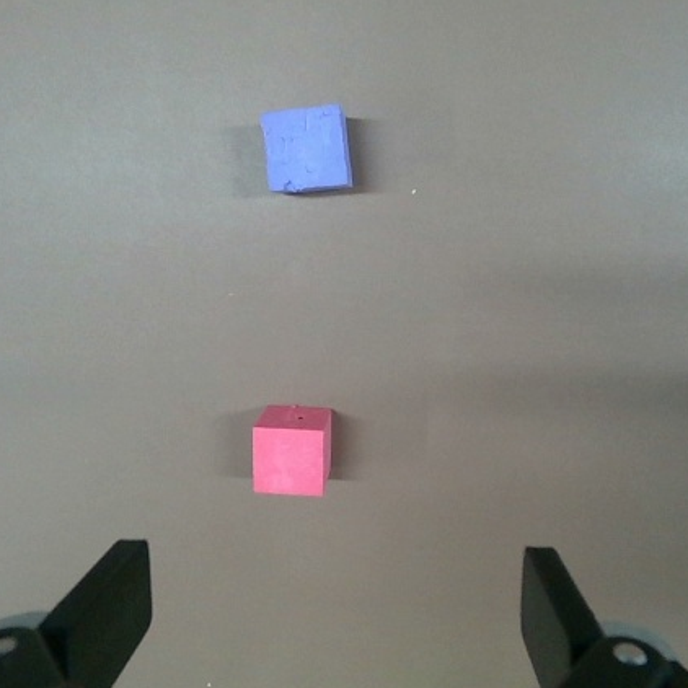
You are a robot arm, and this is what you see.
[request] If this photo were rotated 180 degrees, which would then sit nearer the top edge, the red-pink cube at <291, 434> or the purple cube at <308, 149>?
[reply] the red-pink cube
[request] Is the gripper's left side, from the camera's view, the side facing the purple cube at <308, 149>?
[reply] yes
